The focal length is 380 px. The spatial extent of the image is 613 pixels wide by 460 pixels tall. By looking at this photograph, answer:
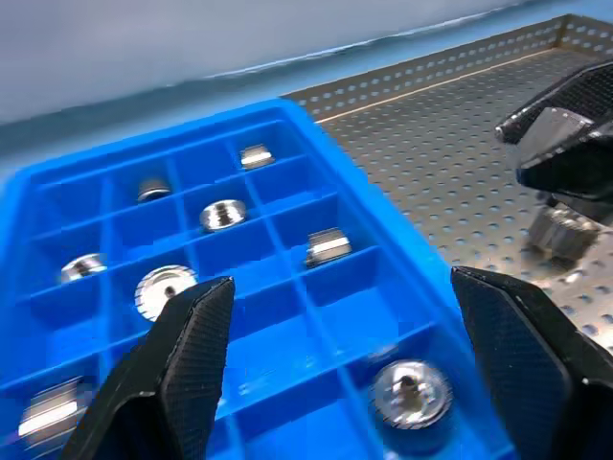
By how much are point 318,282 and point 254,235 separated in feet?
0.196

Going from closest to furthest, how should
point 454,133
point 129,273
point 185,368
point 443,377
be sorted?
point 185,368, point 443,377, point 129,273, point 454,133

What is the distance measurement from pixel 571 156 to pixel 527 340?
0.187ft

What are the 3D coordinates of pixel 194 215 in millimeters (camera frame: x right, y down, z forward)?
(-83, -14, 280)

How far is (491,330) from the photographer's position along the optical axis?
3.29 inches

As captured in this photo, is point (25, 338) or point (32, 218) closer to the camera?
point (25, 338)

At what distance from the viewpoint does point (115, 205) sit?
0.912 feet

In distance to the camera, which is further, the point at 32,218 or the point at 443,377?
the point at 32,218

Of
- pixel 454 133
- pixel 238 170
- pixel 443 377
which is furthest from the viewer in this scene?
pixel 454 133

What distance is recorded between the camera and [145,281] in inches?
8.86

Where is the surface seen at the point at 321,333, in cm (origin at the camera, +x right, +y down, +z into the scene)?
(0.7, 5.2, 19.9)

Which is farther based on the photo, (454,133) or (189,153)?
(454,133)

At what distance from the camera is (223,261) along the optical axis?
25.7cm

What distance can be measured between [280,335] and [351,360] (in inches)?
2.51

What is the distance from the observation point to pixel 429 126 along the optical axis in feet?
1.286

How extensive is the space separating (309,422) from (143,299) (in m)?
0.116

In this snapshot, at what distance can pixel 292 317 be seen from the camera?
233 millimetres

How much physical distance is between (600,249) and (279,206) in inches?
9.22

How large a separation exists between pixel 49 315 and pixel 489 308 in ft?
0.811

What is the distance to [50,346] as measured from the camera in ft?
0.742

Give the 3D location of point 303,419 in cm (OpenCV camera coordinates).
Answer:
(-0.2, 9.4, 19.0)

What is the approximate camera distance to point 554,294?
9.45 inches

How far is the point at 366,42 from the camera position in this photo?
54.8 centimetres
